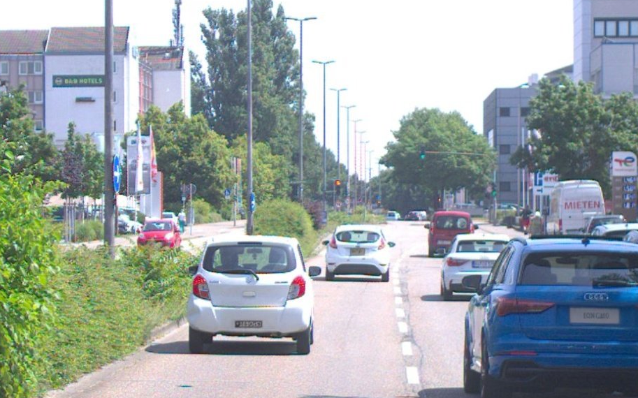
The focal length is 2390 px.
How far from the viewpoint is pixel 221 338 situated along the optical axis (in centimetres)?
3036

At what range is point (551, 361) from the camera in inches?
795

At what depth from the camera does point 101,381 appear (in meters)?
25.2

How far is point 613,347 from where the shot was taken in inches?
792

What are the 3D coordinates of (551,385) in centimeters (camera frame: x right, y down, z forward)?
(194, 155, 2018)

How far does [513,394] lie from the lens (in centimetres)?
2060

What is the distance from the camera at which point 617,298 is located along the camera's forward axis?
20206 millimetres

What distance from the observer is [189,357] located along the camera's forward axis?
3050 centimetres

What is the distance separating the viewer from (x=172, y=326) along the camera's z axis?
106 ft

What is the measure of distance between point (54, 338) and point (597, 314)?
453cm

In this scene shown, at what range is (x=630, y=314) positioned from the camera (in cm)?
2018

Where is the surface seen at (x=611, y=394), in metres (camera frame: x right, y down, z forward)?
(2.46, 1.64, 20.23)

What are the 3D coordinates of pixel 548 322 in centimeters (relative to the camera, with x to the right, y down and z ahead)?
(193, 103, 2026)
